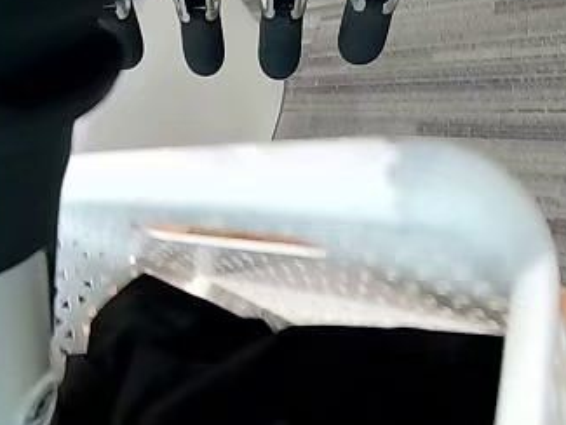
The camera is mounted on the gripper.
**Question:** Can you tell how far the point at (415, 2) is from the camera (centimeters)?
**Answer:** Close to 80.5cm.

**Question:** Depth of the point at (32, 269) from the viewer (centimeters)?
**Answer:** It's roughly 6.4cm from the lens.

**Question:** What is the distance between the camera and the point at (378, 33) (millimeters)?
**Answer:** 159mm.

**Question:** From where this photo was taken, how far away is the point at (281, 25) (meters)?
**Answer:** 0.155m or so.

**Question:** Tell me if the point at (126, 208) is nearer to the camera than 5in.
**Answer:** Nope.

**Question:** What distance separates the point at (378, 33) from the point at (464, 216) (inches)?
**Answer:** About 2.3in.

